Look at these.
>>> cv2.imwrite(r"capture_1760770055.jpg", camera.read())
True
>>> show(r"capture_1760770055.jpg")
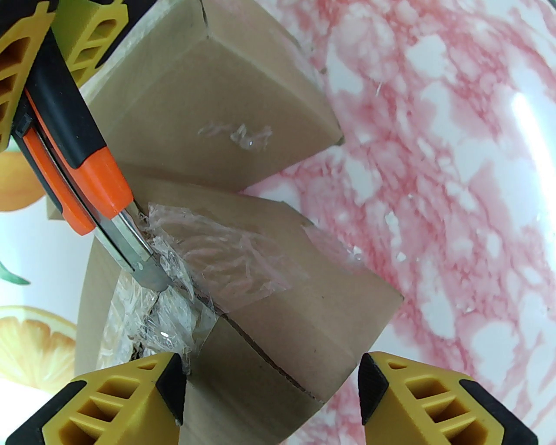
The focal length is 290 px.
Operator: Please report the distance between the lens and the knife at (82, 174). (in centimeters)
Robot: 6.9 centimeters
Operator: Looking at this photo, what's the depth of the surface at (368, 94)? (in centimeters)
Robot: 22.2 centimeters
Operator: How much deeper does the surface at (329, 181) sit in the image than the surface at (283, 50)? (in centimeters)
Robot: 6.0 centimeters
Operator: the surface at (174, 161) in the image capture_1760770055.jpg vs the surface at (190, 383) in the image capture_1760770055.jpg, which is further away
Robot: The surface at (174, 161) in the image capture_1760770055.jpg
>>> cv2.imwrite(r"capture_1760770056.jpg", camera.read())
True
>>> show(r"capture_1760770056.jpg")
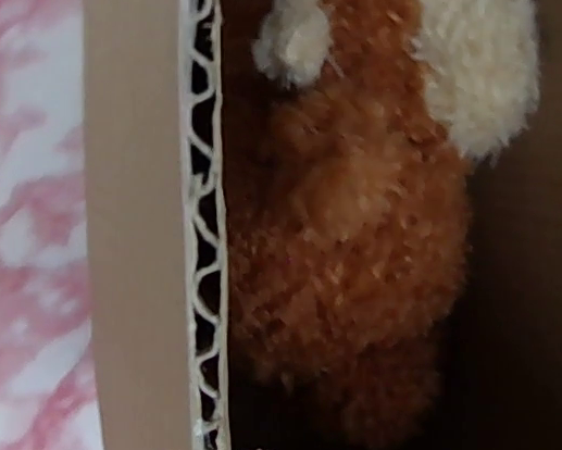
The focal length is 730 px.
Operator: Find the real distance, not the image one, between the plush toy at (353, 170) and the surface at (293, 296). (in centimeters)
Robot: 4.1 centimeters
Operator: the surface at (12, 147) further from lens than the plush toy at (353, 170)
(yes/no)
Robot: Yes
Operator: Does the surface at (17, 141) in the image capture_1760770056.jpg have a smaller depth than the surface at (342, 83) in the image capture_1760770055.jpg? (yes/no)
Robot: No
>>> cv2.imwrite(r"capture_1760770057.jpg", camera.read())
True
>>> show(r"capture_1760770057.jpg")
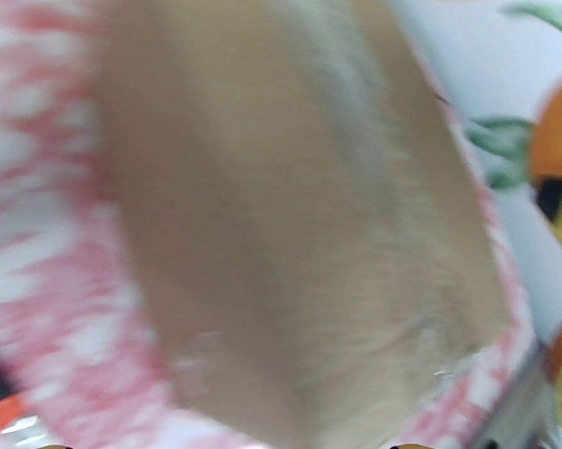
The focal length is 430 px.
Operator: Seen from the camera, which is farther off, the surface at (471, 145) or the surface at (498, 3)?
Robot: The surface at (471, 145)
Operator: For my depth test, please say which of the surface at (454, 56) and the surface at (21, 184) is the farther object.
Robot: The surface at (454, 56)
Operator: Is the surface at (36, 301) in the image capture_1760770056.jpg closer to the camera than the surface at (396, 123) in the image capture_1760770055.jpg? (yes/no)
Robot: No
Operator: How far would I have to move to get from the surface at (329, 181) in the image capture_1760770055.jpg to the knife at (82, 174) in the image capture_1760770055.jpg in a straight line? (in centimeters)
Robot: 20.1 centimeters
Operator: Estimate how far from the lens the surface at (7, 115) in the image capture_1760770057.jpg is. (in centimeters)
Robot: 23.9 centimeters
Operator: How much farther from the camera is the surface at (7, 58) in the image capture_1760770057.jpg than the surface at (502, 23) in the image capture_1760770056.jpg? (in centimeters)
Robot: 3.9 centimeters
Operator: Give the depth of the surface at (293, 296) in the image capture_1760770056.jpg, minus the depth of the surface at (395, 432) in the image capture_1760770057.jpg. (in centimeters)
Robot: 8.1 centimeters
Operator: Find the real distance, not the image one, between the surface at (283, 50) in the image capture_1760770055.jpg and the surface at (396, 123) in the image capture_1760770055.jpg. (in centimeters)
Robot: 10.5 centimeters
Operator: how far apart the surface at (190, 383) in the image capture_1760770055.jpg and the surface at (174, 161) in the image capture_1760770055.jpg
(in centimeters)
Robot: 14.6 centimeters
